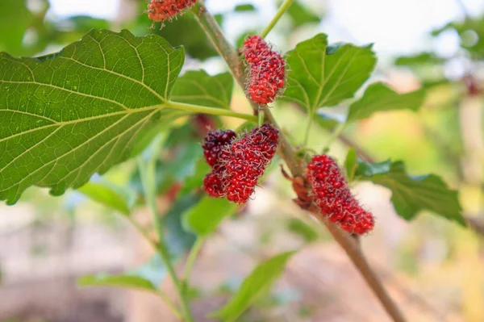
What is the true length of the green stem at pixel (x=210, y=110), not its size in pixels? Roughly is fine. 1 inch
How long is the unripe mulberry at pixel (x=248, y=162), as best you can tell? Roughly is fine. 1 inch
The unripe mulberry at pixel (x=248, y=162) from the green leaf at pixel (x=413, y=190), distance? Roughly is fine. 3 inches
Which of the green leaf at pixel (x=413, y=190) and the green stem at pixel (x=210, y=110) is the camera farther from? The green leaf
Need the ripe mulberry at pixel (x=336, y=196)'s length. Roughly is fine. 1 inch
